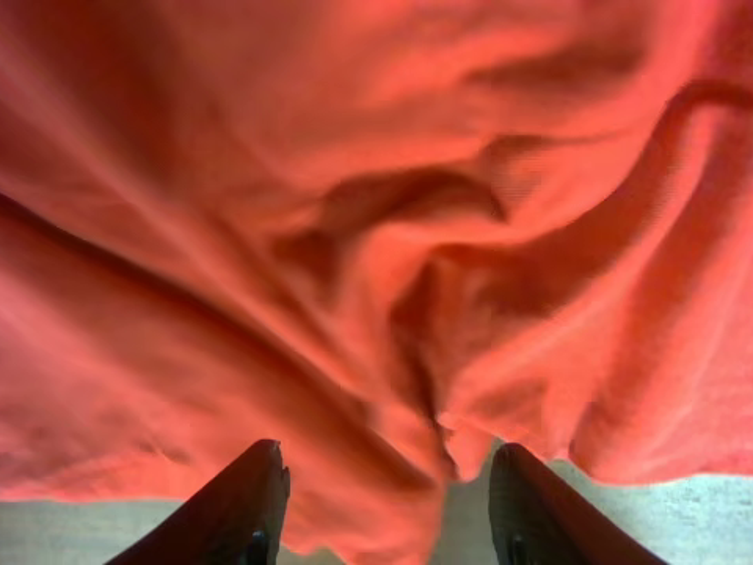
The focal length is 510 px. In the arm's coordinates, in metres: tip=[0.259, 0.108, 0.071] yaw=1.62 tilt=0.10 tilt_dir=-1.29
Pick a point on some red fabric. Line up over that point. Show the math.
Red fabric: pixel (378, 233)
Spot straight below the gripper: (412, 281)
Error right in the image ≈ -0.010 m
Error up in the image ≈ 0.019 m
Image right, in the arm's axes = (cos(yaw), sin(yaw)) = (cos(1.62), sin(1.62)) = (-0.049, 0.999)
Image up, in the arm's axes = (-sin(yaw), cos(yaw)) = (-0.999, -0.049)
Move = error right * image right + error up * image up = -0.010 * (-0.049, 0.999) + 0.019 * (-0.999, -0.049) = (-0.018, -0.011) m
New position = tip + move = (0.259, 0.108) + (-0.018, -0.011) = (0.241, 0.097) m
Length of the move = sqrt((-0.018)^2 + (-0.011)^2) = 0.021 m
Lined up already (within 0.02 m)? 0.021 >= 0.02, so no
